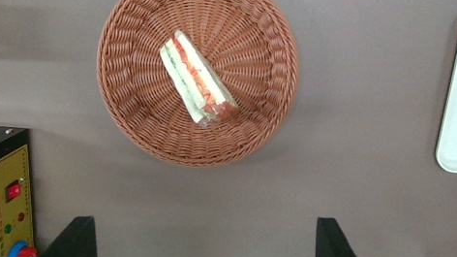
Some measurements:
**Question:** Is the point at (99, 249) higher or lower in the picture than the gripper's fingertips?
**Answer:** Lower

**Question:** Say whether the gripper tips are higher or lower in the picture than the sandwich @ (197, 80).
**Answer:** Lower

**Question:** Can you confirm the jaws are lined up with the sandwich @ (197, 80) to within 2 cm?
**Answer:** No

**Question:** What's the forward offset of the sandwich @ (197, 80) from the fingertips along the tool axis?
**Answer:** ~35.1 cm

